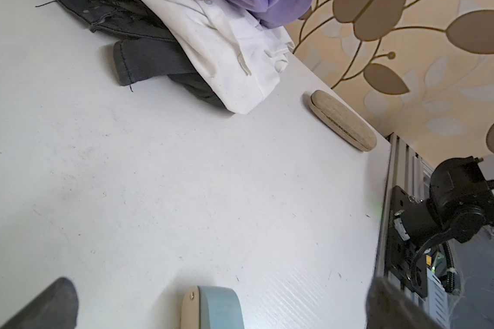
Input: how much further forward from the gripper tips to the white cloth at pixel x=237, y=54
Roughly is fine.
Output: 0.35 m.
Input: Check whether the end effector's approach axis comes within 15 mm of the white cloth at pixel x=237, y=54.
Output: Nope.
